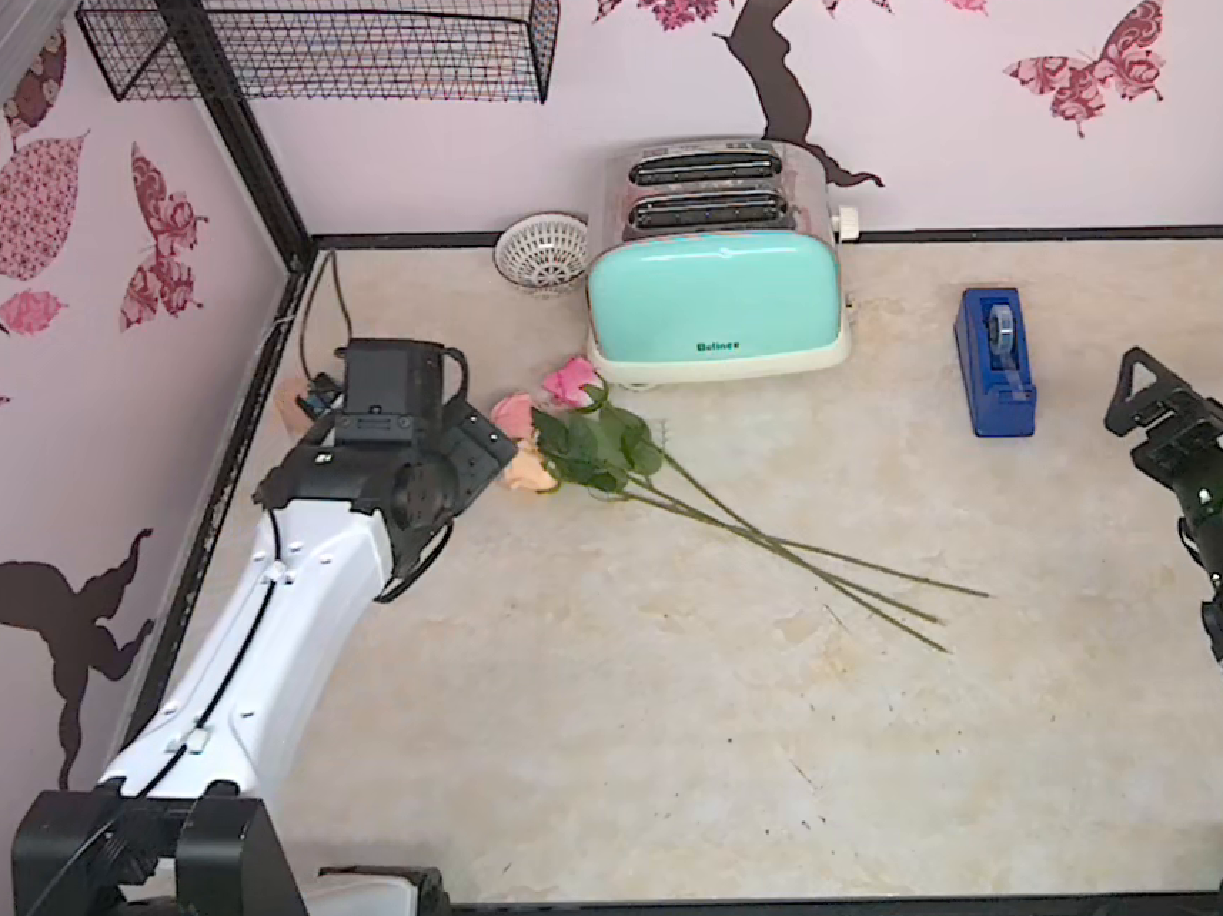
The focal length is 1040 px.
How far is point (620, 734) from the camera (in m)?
0.871
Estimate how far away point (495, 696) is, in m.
0.898
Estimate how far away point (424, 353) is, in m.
0.679
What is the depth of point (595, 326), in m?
1.040
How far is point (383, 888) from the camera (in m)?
0.632
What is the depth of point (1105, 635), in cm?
92.2
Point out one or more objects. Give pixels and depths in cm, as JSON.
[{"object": "patterned ceramic bowl", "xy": [540, 250], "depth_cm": 119.0}]
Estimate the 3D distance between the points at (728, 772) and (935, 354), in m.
0.487
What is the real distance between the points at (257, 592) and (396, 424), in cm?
15.6
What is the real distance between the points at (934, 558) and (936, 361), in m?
0.234
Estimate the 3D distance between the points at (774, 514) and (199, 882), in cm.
65.2
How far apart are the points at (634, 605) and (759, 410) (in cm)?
24.7
